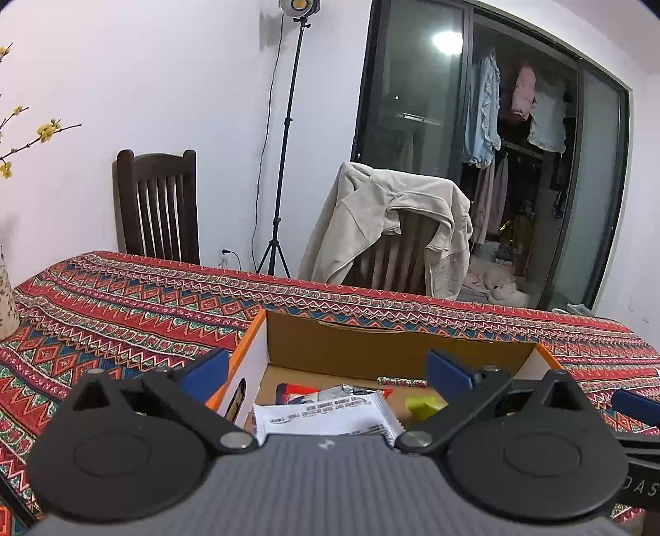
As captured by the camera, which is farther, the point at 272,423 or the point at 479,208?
the point at 479,208

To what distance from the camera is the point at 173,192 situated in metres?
0.880

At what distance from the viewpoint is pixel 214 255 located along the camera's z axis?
133.5 centimetres

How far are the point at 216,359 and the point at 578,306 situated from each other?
2.702 m

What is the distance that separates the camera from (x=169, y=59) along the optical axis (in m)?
0.668

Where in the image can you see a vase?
(5, 305)

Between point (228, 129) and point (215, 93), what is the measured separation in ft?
0.650

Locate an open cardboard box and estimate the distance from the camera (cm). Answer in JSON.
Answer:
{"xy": [395, 350], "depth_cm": 31.6}

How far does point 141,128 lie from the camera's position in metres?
0.659

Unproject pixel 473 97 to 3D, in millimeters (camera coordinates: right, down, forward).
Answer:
(1207, -1481, 2046)

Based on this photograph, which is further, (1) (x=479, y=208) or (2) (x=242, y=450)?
(1) (x=479, y=208)

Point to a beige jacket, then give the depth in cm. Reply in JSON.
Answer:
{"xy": [391, 230], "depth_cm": 106.5}

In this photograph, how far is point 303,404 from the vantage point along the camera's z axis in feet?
0.583

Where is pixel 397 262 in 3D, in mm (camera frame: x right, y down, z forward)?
(258, -47, 1129)

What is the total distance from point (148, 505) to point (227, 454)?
0.023 metres

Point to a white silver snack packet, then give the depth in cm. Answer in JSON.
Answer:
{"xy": [326, 419], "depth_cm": 16.3}

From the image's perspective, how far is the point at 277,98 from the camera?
1466 mm

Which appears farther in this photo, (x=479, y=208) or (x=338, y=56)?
(x=479, y=208)

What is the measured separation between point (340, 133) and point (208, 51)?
93.2cm

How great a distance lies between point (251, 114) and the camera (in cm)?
139.1

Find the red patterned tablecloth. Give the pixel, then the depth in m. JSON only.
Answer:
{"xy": [123, 309], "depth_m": 0.382}

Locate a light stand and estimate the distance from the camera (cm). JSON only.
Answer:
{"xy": [284, 144], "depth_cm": 156.4}

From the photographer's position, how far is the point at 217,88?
1024mm
